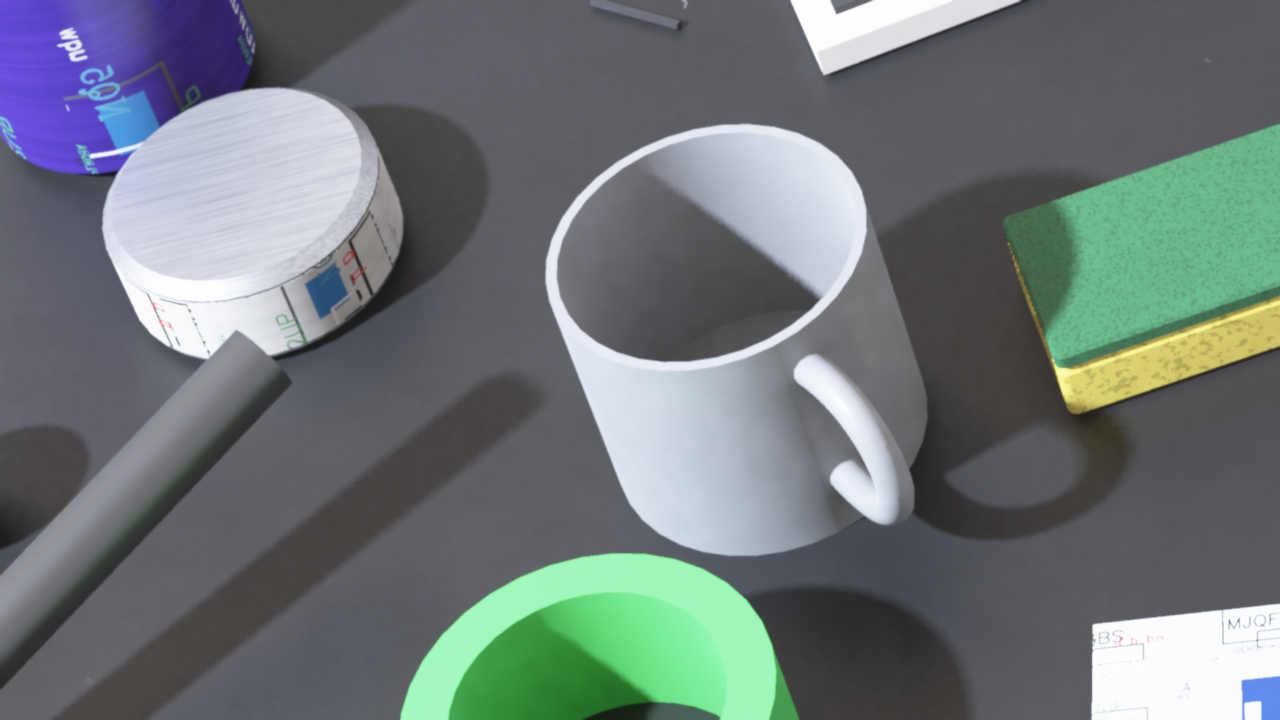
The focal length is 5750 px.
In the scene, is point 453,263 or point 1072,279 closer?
point 1072,279

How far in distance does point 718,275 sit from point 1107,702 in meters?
0.213

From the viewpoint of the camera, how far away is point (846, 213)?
1589mm

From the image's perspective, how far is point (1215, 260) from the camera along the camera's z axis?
158.7cm

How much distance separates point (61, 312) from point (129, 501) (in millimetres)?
159

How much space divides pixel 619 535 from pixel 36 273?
0.232m

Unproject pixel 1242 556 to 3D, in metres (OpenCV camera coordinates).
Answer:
(0.162, 0.053, 1.549)

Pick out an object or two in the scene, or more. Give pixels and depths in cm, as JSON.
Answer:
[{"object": "mug", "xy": [726, 284], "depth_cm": 163.7}]

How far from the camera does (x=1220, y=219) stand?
1.597 meters

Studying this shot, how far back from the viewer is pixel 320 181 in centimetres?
168.4

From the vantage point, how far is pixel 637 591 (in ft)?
5.021

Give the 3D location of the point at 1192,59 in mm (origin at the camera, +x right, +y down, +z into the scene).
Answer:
(161, -88, 1678)

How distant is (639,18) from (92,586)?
278 millimetres

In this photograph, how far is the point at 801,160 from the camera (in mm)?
1588

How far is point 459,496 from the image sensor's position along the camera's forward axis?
163.5cm

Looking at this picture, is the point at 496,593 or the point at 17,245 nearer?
the point at 496,593

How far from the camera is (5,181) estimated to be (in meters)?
1.770
